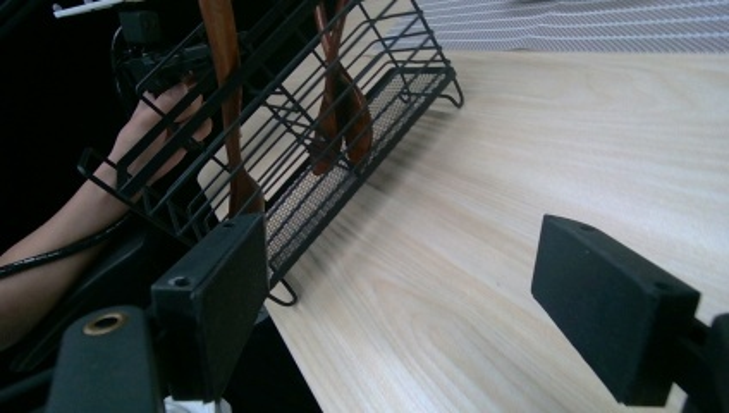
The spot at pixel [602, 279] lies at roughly 74 millimetres from the camera.
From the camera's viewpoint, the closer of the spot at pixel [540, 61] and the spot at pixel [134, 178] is the spot at pixel [134, 178].
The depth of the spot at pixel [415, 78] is 303 millimetres.
